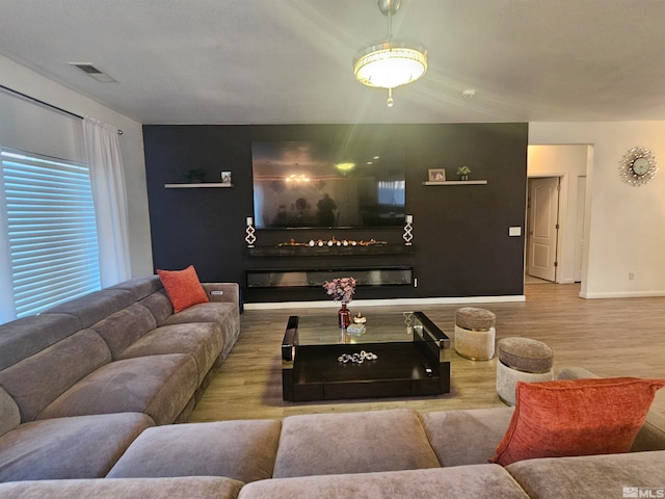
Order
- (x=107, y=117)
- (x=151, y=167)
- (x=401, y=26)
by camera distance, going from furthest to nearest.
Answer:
(x=151, y=167) > (x=107, y=117) > (x=401, y=26)

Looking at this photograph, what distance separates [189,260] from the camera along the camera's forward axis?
5.05m

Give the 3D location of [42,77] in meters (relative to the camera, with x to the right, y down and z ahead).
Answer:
(-2.67, -1.58, 3.08)

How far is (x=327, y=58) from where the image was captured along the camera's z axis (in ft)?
9.15

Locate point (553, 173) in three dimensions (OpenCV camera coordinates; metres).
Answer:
(4.16, -1.44, 6.32)

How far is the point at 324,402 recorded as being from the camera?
2.52m

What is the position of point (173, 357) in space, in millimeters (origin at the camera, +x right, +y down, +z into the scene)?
(-1080, 728, 2271)

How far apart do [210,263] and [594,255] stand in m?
6.02

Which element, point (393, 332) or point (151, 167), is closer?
point (393, 332)

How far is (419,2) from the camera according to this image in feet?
6.77

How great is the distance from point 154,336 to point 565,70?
4277mm

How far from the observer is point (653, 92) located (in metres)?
3.73

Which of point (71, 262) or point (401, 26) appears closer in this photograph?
point (401, 26)

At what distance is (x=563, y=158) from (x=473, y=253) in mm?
3012

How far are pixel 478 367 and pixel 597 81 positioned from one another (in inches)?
121

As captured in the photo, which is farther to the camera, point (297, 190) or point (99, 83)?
point (297, 190)

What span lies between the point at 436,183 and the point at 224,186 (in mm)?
3117

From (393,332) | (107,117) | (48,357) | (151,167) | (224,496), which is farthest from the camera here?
(151,167)

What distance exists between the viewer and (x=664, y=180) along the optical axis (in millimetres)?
5262

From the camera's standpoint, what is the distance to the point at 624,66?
301cm

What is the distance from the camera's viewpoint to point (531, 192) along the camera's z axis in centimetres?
728

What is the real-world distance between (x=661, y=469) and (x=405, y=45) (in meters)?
2.08

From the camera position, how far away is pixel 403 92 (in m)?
3.54
